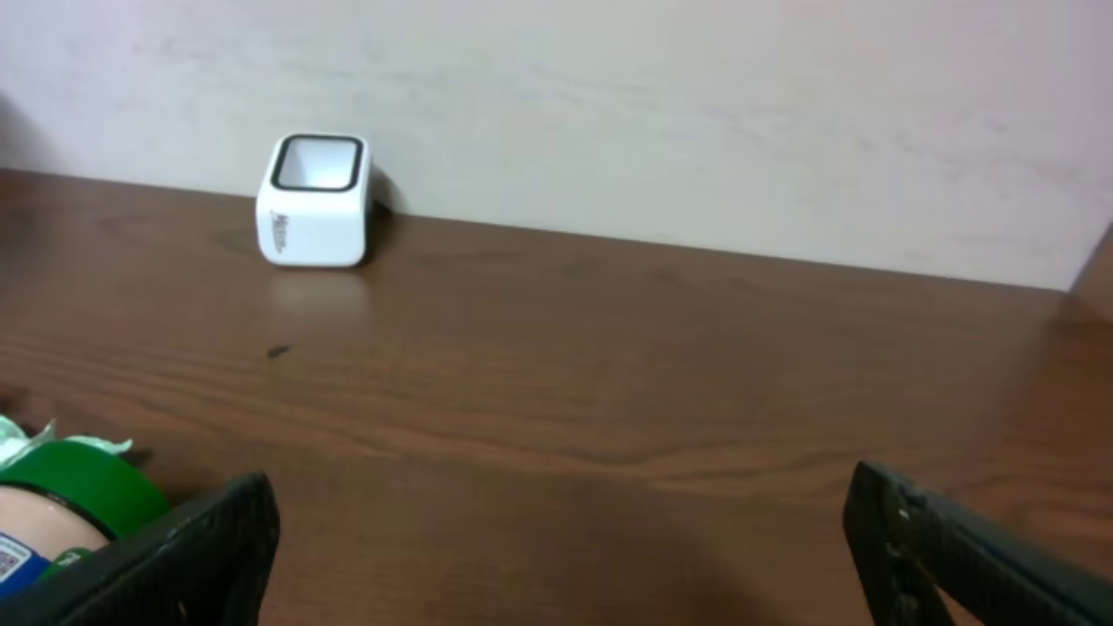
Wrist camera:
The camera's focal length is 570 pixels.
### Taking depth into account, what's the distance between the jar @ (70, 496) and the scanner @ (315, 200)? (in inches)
12.1 in

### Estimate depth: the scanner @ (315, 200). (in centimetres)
46.8 cm

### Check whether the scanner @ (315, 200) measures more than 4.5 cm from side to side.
yep

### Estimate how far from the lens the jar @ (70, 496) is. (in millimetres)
206 mm

